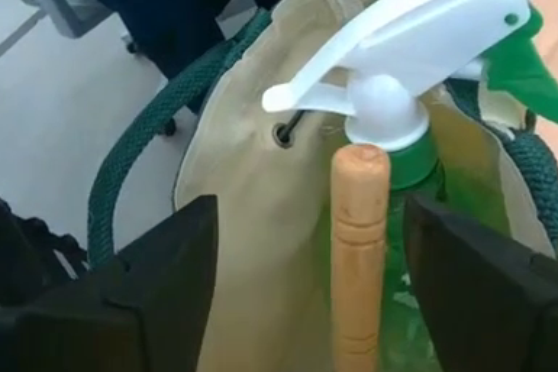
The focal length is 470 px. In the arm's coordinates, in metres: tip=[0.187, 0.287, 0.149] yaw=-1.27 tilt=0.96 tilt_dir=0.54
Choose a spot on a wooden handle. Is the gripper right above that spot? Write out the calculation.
Wooden handle: at (360, 261)
Spot straight below the gripper: (328, 235)
Gap right in the picture ≈ 0.006 m
Gap up in the picture ≈ -0.006 m
Picture right, in the arm's axes = (cos(yaw), sin(yaw)) = (cos(-1.27), sin(-1.27)) = (0.296, -0.955)
Picture up, in the arm's axes = (-sin(yaw), cos(yaw)) = (0.955, 0.296)
Move = gap right × picture right + gap up × picture up = 0.006 × (0.296, -0.955) + (-0.006) × (0.955, 0.296) = (-0.004, -0.008) m
New position = tip + move = (0.187, 0.287) + (-0.004, -0.008) = (0.183, 0.279) m
Length of the move = √((-0.004)² + (-0.008)²) = 0.009 m
Lined up (within 0.02 m)? 0.009 < 0.02, so yes
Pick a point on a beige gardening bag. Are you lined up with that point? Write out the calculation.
Beige gardening bag: at (242, 145)
Spot straight below the gripper: (328, 235)
Gap right in the picture ≈ -0.027 m
Gap up in the picture ≈ 0.035 m
Picture right, in the arm's axes = (cos(yaw), sin(yaw)) = (cos(-1.27), sin(-1.27)) = (0.296, -0.955)
Picture up, in the arm's axes = (-sin(yaw), cos(yaw)) = (0.955, 0.296)
Move = gap right × picture right + gap up × picture up = -0.027 × (0.296, -0.955) + 0.035 × (0.955, 0.296) = (0.025, 0.036) m
New position = tip + move = (0.187, 0.287) + (0.025, 0.036) = (0.212, 0.323) m
Length of the move = √(0.025² + 0.036²) = 0.044 m
Lined up (within 0.02 m)? 0.044 ≥ 0.02, so no
